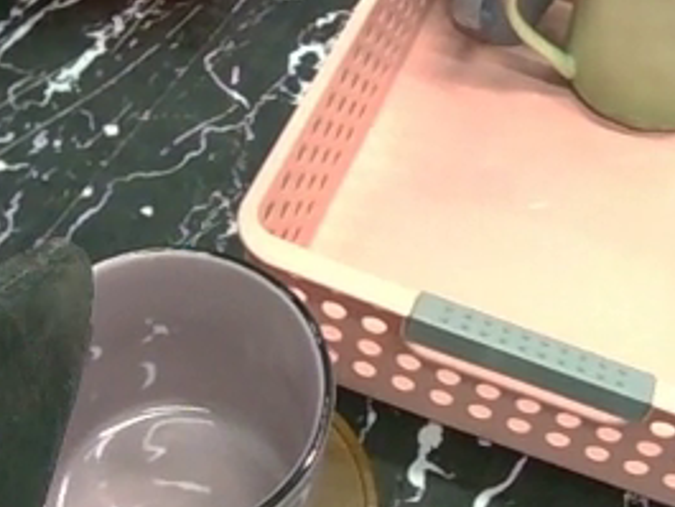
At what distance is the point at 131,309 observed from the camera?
1.084 ft

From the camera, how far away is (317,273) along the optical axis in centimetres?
35.6

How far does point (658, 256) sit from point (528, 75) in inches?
4.63

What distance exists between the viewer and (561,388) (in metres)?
0.35

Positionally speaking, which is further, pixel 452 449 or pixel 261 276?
pixel 452 449

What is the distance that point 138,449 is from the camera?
14.64 inches

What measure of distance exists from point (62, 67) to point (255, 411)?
0.24m

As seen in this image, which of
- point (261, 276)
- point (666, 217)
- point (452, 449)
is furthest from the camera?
point (666, 217)

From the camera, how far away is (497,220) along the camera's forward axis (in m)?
0.48

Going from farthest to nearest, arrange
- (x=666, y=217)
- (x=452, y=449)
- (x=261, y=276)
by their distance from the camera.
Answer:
(x=666, y=217), (x=452, y=449), (x=261, y=276)

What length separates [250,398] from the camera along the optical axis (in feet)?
1.15

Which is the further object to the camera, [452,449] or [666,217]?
[666,217]

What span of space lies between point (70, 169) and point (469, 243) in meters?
0.17

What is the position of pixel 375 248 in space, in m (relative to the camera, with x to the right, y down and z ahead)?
(0.017, -0.003, 0.466)

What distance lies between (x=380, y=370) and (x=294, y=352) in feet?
0.29

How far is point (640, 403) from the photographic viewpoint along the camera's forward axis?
1.111 ft

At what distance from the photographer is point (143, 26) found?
53.8 cm

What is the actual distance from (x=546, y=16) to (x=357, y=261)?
17.0 cm

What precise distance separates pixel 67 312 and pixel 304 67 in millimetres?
399

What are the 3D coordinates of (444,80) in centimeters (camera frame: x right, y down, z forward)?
(5.3, -8.4, 52.9)

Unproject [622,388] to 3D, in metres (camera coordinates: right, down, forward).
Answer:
(0.089, 0.041, 0.340)

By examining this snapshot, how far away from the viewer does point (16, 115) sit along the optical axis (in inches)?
19.57
